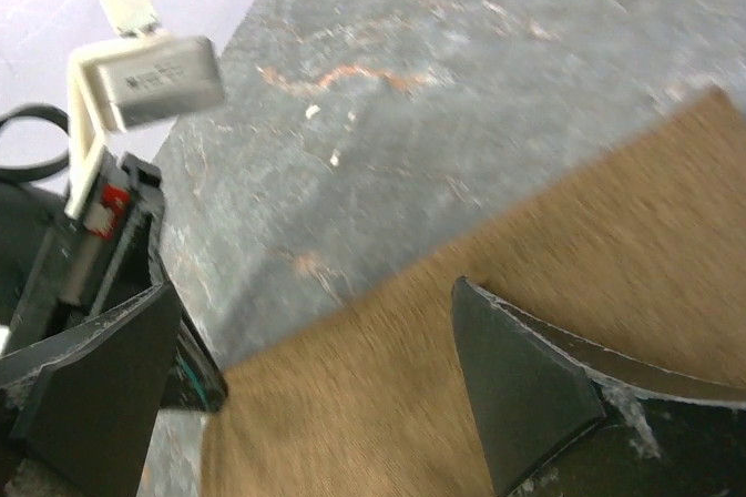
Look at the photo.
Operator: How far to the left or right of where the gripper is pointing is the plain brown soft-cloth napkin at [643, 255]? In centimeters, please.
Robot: 8.6 centimeters to the right
